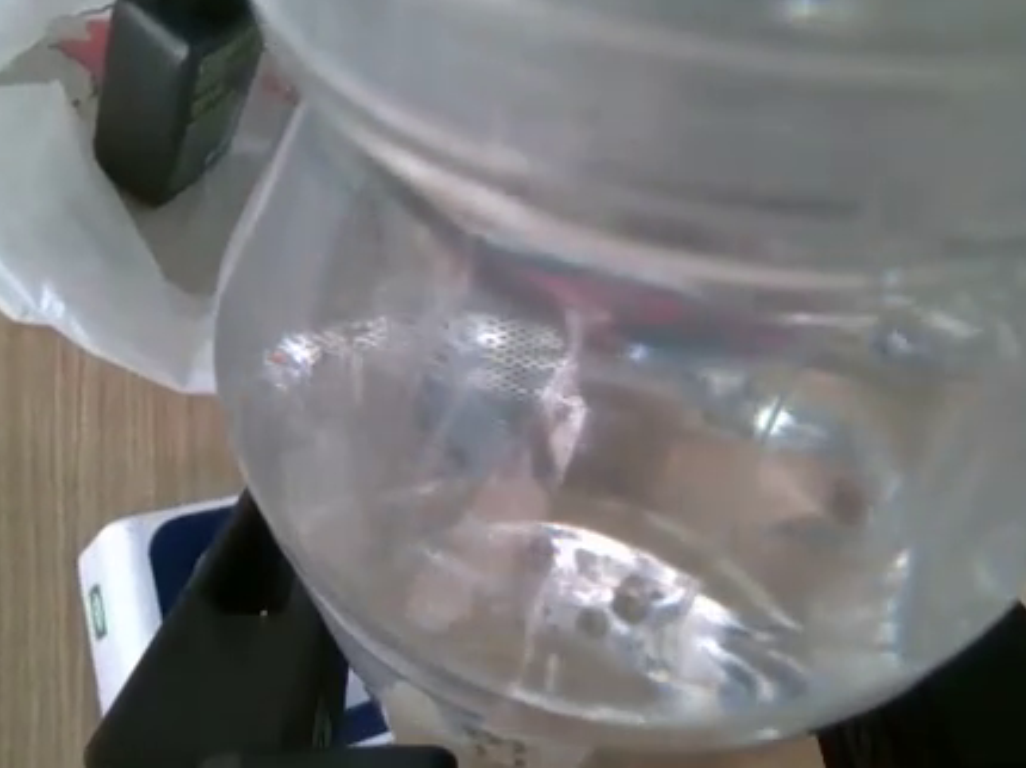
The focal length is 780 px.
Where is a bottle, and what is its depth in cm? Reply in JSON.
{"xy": [182, 53], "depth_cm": 29.3}
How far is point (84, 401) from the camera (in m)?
0.33
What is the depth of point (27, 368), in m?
0.33
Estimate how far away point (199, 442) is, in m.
0.34
